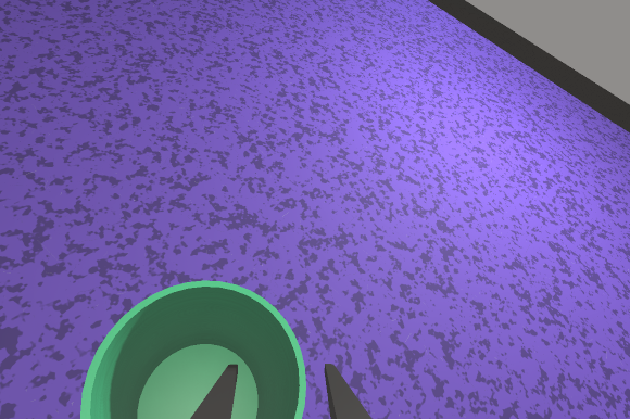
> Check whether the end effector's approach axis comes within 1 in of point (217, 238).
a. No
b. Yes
a
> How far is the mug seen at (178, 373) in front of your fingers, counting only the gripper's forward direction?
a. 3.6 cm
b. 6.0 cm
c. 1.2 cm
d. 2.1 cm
b
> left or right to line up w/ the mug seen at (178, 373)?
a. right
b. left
b
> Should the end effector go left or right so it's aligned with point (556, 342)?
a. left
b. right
b
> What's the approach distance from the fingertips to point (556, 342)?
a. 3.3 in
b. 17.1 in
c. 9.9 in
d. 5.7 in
d
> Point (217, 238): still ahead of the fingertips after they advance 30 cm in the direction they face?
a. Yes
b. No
b
